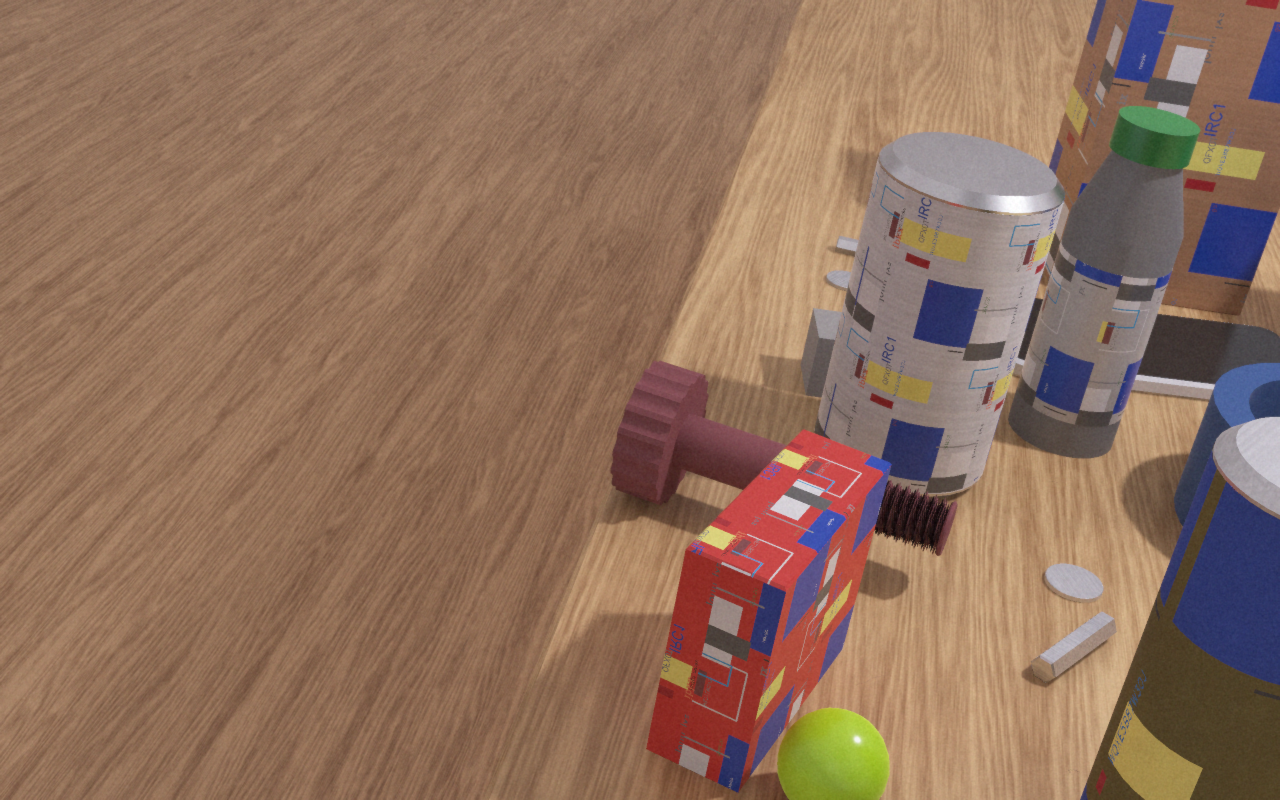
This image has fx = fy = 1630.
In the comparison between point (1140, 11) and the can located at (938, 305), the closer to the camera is the can located at (938, 305).
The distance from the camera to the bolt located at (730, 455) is 554 millimetres.
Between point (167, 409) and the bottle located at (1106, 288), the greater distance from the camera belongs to point (167, 409).
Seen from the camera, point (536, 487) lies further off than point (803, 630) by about 1297 millimetres.
